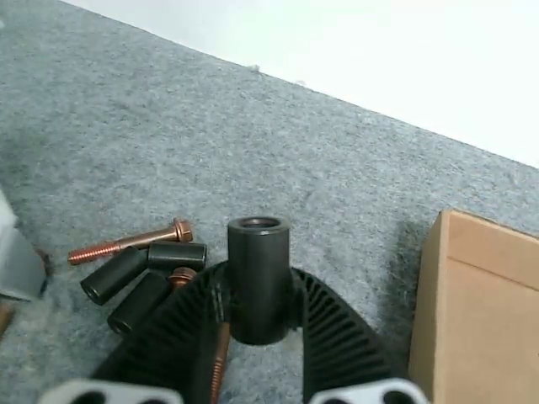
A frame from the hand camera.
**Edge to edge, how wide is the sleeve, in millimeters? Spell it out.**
Nineteen millimetres

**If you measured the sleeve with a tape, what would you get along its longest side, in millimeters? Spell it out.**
Forty millimetres

